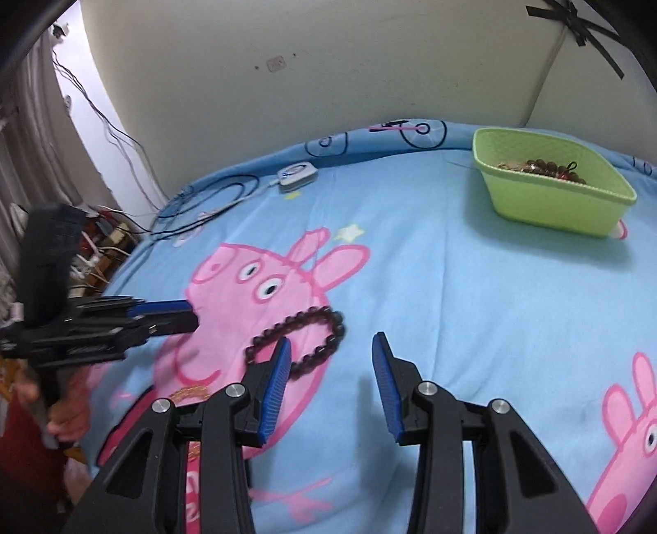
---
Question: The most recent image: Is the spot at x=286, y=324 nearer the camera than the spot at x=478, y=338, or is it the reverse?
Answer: That's the spot at x=478, y=338.

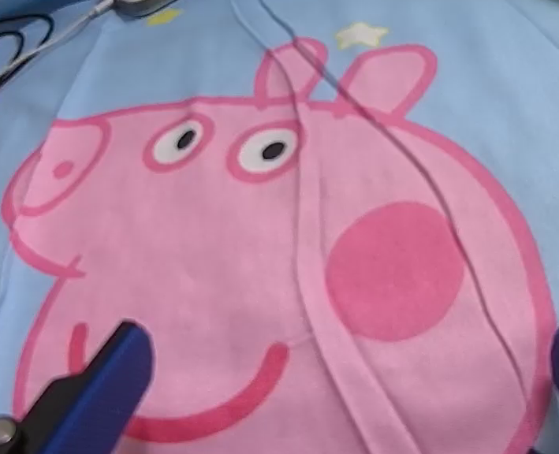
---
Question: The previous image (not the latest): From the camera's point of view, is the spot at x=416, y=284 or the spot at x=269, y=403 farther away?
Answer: The spot at x=416, y=284 is deeper.

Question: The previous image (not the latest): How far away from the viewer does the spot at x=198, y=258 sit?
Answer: About 313 mm from the camera.

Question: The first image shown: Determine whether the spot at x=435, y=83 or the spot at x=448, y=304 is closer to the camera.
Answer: The spot at x=448, y=304 sits closer.

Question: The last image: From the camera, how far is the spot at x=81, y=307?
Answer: Somewhere near 164 mm.

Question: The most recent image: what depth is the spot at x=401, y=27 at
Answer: Close to 227 mm.

